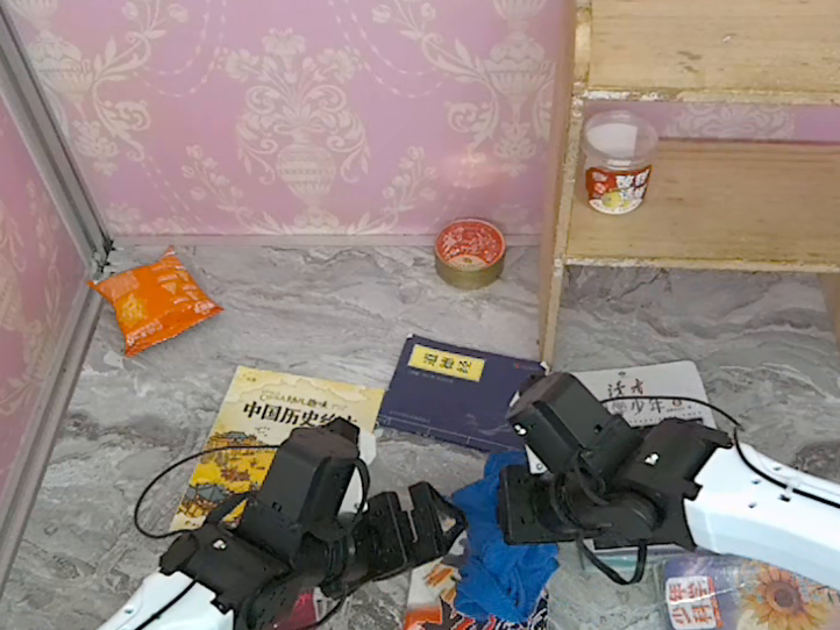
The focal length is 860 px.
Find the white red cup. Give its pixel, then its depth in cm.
(620, 148), 94.5 cm
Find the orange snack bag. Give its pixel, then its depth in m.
(155, 305), 1.112 m
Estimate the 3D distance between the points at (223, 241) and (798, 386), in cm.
81.3
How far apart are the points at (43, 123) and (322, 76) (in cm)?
36.2
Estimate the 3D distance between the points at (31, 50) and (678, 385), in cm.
88.8
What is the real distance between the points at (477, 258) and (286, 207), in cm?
28.8
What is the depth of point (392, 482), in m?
0.991
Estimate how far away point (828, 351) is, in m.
1.108
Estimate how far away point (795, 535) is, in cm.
52.9
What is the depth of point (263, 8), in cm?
100.1
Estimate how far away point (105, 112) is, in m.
1.110
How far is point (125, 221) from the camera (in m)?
1.259
